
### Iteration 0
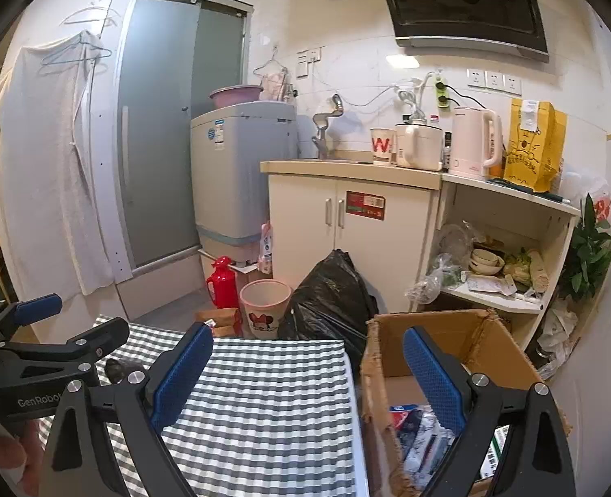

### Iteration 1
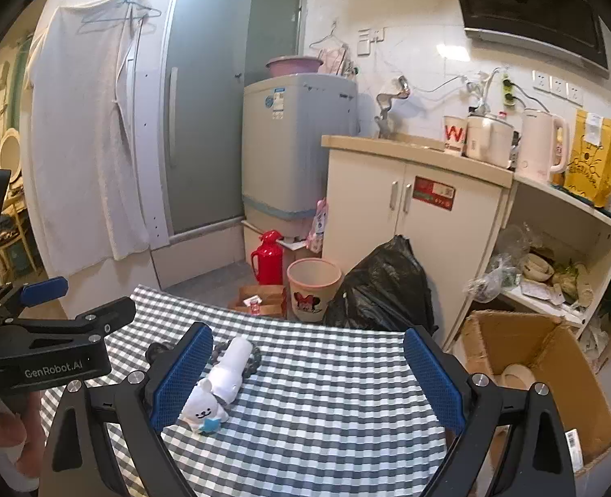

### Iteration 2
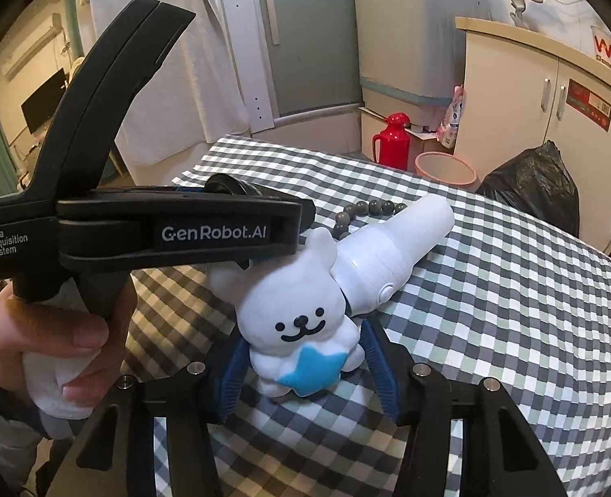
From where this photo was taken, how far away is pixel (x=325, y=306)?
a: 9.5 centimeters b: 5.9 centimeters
a
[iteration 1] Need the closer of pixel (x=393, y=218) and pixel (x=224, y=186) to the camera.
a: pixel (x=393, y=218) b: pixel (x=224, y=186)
a
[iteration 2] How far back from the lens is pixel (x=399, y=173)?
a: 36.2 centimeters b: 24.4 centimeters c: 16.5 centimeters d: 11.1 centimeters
b
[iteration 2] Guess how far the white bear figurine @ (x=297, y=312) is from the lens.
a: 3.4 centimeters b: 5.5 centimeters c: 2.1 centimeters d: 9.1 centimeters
d
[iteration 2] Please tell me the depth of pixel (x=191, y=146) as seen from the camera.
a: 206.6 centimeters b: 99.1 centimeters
b
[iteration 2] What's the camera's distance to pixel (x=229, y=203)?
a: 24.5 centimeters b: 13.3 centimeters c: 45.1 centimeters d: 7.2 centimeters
d
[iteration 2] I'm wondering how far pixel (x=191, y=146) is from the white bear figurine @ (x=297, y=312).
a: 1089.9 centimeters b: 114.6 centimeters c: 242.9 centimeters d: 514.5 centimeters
b
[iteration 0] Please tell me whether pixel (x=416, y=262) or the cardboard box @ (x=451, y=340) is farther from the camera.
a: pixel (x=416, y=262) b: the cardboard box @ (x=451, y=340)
a
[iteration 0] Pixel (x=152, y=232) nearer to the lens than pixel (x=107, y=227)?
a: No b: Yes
a
